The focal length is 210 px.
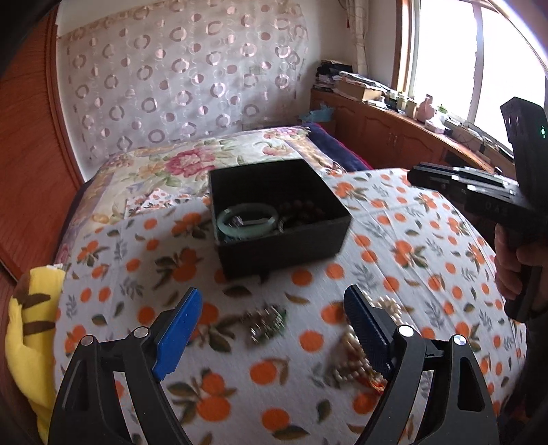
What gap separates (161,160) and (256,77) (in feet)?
4.164

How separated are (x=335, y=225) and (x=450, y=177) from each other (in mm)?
117

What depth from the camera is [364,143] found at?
1.486 metres

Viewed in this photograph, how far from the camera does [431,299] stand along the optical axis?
18.2 centimetres

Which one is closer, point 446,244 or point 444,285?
point 444,285

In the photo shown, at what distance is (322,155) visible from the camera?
3.451 feet

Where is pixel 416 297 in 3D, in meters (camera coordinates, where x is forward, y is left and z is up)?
(0.186, -0.158, -0.072)

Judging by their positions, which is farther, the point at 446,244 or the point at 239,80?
the point at 239,80

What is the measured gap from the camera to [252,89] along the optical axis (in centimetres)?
164.4

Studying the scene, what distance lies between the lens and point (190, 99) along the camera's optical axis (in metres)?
1.502

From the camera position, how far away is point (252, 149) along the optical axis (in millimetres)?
1049

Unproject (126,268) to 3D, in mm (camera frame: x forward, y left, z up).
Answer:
(205, 176, -42)

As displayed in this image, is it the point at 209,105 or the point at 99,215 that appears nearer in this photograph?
the point at 99,215

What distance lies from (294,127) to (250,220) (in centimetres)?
132.2

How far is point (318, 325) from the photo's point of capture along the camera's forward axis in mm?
172

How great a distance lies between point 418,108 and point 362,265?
63.67 inches

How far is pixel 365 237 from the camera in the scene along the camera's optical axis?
24.8cm

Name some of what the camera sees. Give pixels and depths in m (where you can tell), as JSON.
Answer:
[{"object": "pearl necklace", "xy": [356, 356]}, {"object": "black open box", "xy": [284, 246], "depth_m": 0.186}, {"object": "pale green jade bangle", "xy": [247, 221]}, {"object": "dark bead bracelet", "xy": [301, 212]}, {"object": "small green-and-silver brooch", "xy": [265, 320], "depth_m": 0.175}, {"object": "yellow striped plush", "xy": [27, 329]}]
